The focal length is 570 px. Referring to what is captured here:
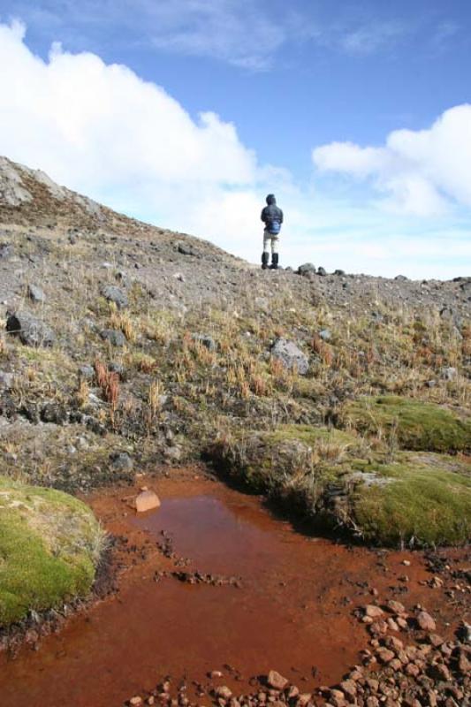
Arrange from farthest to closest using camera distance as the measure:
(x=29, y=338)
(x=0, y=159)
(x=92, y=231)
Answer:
(x=0, y=159)
(x=92, y=231)
(x=29, y=338)

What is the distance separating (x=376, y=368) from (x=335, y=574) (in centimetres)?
965

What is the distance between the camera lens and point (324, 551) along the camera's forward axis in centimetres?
752

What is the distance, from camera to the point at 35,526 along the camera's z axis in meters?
6.68

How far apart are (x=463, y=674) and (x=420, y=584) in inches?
62.0

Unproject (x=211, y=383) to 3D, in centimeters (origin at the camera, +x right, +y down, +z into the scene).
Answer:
(-55, 68, 1303)

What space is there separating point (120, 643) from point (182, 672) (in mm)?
756

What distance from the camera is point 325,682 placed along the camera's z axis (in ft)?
16.8

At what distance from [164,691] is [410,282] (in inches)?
887

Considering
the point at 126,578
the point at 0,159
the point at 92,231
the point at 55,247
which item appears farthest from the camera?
the point at 0,159

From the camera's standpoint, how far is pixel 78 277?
1598 centimetres

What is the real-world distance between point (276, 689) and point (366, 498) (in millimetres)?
3516

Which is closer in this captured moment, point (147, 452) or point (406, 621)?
point (406, 621)

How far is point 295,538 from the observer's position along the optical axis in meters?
7.89

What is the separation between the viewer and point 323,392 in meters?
13.8

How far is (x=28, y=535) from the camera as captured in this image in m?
6.45

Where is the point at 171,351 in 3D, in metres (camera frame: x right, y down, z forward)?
(-1.56, -0.05, 13.97)

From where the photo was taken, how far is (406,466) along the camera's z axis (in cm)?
941

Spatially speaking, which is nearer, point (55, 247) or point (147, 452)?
point (147, 452)

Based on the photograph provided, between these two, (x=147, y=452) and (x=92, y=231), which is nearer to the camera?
(x=147, y=452)

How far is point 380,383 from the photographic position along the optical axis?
1501 cm

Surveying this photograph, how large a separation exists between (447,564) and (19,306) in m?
10.6

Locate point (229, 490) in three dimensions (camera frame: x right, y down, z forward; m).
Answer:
(-0.10, 2.26, 9.38)
